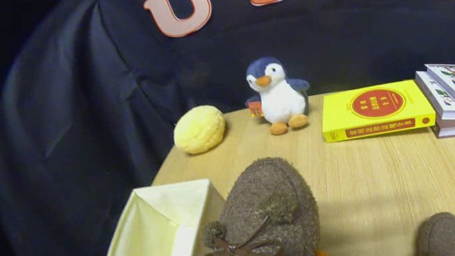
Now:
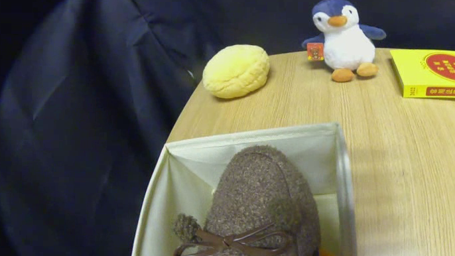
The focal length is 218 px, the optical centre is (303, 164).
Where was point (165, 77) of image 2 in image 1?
[155, 130]
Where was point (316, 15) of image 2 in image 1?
[248, 78]
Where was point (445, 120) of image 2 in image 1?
[363, 158]
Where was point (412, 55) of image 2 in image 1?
[341, 98]
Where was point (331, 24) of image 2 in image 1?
[259, 84]
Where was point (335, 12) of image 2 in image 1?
[260, 73]
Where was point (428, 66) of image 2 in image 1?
[352, 107]
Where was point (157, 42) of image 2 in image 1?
[145, 97]
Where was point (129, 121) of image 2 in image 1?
[127, 167]
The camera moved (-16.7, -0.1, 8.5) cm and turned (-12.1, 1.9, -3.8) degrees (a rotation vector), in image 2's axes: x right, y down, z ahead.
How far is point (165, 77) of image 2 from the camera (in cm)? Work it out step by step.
Same point in image 1: (155, 130)
Lens distortion: too large to triangulate
Depth by eye ≈ 73.4 cm
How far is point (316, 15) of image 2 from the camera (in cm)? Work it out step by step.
Same point in image 1: (248, 78)
Lens distortion: too large to triangulate
Depth by eye ≈ 35.8 cm
